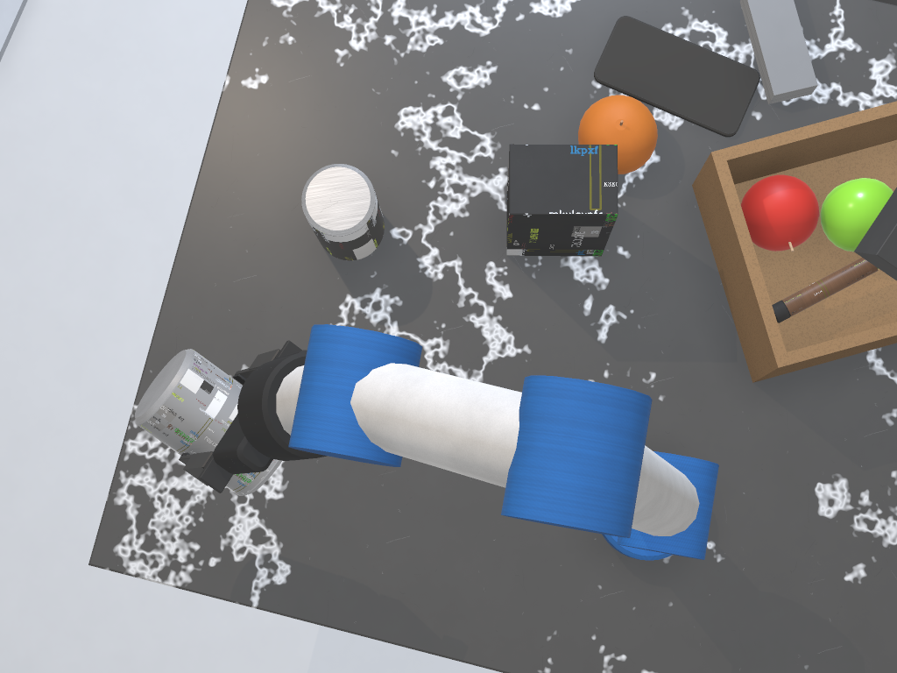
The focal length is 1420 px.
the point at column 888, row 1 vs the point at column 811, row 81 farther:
The point at column 888, row 1
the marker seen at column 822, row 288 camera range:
1.32 metres
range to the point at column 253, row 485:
1.14 metres
